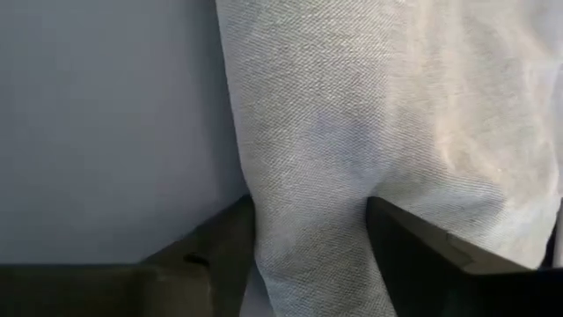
In 3D, how far are the fingertips from the jeans at 369,132? Tell me briefly.
Answer:
The fingertips are 36 mm from the jeans at 369,132.
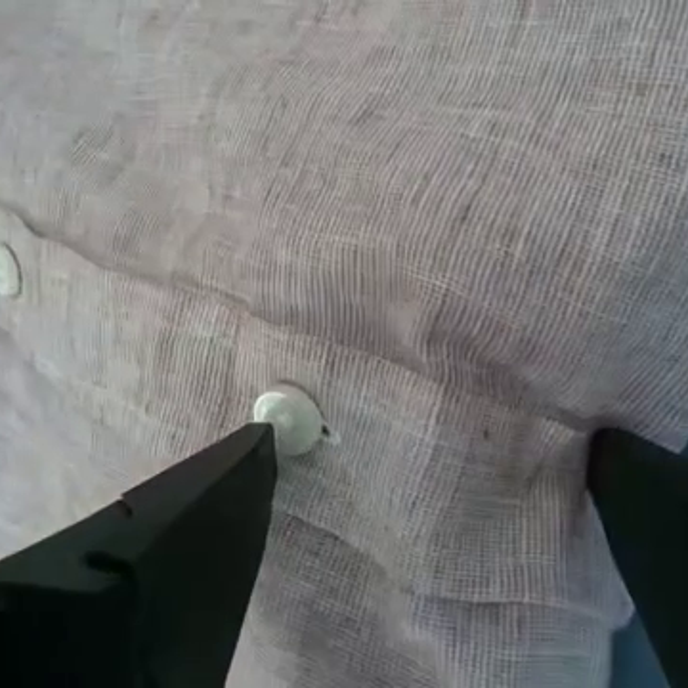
In 3D, how far are the fingertips from the button? Tell me briefly.
Answer:
The fingertips are 28 mm from the button.
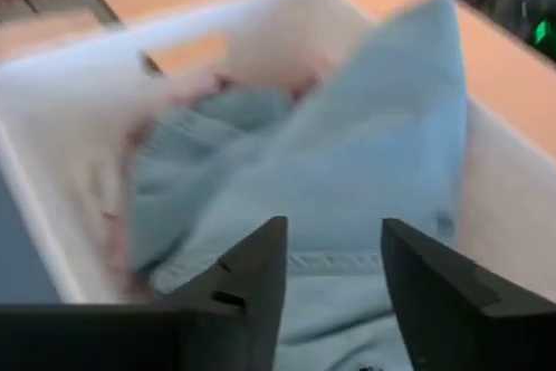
In 3D, how far are the fingertips from the jeans at 329,181? Tell me briefly.
Answer:
The fingertips are 168 mm from the jeans at 329,181.
